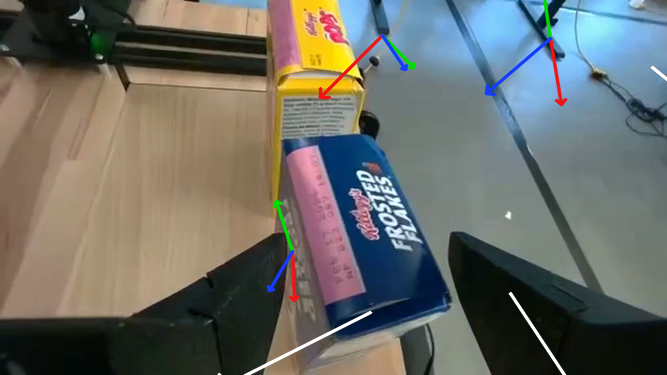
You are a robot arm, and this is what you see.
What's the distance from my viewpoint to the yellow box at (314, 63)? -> 14.5 centimetres.
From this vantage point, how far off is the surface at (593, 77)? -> 245.5 centimetres.
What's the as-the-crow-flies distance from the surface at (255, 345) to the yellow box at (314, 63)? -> 11.3 centimetres.
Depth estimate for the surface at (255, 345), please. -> 7.9 centimetres.
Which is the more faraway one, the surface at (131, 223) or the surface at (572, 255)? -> The surface at (572, 255).
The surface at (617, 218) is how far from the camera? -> 172.0 centimetres.
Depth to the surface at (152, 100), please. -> 27.9 centimetres.
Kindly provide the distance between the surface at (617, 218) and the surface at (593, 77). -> 128.8 centimetres.
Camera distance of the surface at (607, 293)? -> 145.5 centimetres.
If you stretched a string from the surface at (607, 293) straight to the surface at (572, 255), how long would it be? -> 19.3 centimetres.
